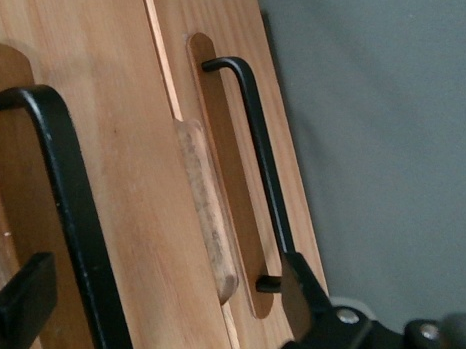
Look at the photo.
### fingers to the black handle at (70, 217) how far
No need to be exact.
0.05 m

